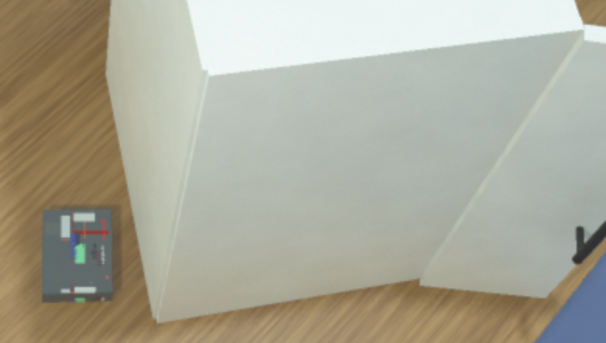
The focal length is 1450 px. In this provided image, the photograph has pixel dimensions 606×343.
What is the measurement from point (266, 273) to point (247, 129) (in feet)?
1.178

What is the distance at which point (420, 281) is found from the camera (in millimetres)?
1574

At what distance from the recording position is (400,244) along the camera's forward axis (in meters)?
1.459

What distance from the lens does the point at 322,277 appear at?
4.922ft

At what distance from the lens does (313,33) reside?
1045 millimetres

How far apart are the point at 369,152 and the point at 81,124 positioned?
0.485 meters

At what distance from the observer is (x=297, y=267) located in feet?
4.770

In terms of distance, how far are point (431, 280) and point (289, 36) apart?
58.2 centimetres

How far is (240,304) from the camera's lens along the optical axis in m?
1.525

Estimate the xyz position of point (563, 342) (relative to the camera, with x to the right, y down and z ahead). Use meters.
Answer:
(0.470, 0.309, 2.592)

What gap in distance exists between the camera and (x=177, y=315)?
151.0 centimetres

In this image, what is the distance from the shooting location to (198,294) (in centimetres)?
146.0

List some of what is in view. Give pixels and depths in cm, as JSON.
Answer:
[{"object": "box", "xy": [76, 255], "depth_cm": 150.5}]

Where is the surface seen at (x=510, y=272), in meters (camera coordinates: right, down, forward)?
(0.220, 0.107, 1.528)

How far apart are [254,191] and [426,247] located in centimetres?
30.8
